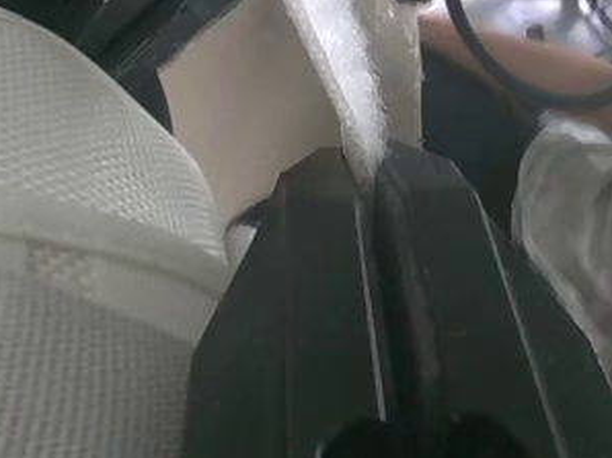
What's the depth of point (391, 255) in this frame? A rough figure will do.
Relative to the camera, point (391, 255) sits at a depth of 7cm.
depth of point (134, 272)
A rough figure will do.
The depth of point (134, 272) is 9cm.
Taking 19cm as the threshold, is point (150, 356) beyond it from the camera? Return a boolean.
false
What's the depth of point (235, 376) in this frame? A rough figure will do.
From the lens, point (235, 376) is about 6cm away.
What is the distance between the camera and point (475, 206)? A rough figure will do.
From the lens, point (475, 206) is about 7cm away.
